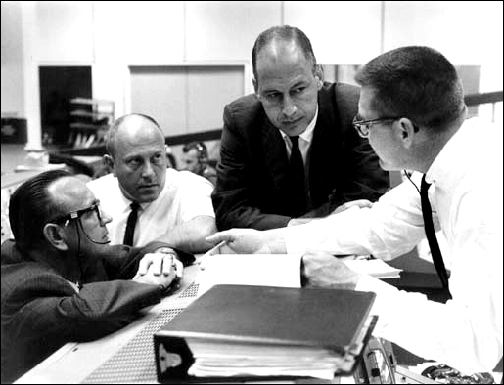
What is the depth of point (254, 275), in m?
1.093
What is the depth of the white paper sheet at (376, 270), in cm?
134.2
